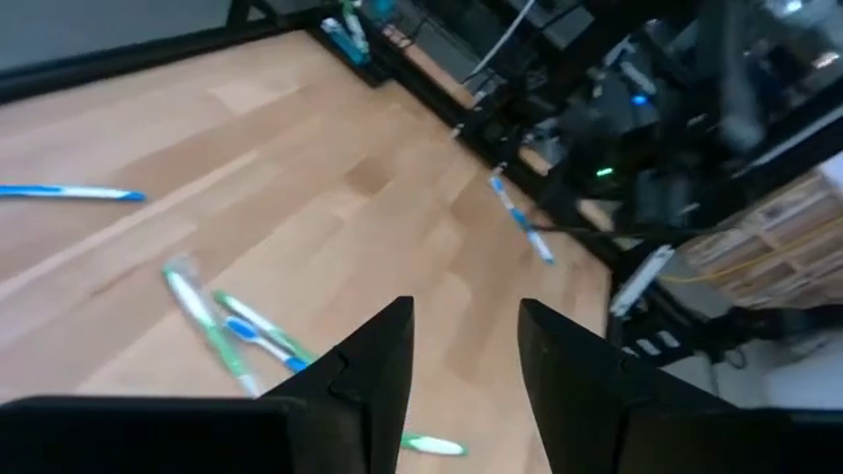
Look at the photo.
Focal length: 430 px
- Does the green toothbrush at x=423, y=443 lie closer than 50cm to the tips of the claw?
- yes
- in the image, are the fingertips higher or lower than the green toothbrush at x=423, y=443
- higher
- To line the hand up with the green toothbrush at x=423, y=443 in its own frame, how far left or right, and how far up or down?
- left by 1.3cm and down by 27.2cm
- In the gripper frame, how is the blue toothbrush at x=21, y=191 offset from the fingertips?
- left by 33.8cm, down by 2.3cm and forward by 23.7cm
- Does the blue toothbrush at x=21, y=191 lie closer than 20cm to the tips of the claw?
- no
